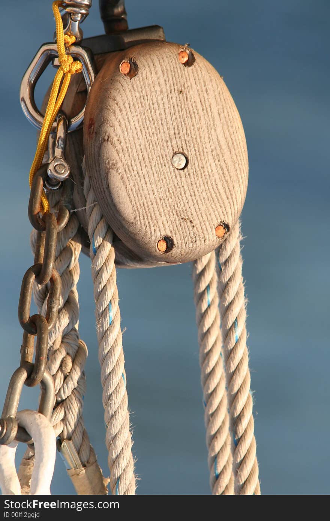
Work out how far the wooden pulley block at 165,151 is from the camera's viewpoint. Report lengths in centimeters.
81.3 cm
Need depth of the metal bracket at top at 123,39 from the camera. Report lengths in centimeters.
84.3 cm
Tell me the distance from the camera to the spot at 74,6. Report lengths in centimeters.
80.4 cm
how about the spot at 210,404, is it farther than 50 cm from the camera
Yes
In this picture, how far from the camera is the spot at 153,238? Report lengths in centimeters.
81.3 cm
Give an estimate of the distance between the metal bracket at top at 123,39 and the wooden pulley block at 165,151. Report lengths in centimeters.
10.1 cm
How far would I have to move to get from the spot at 210,404 to the spot at 153,238 in a straight line? Report lengths in centimeters.
14.5 cm
What distance separates the spot at 212,313 from the camera? Report lengths in centimeters.
87.1 cm
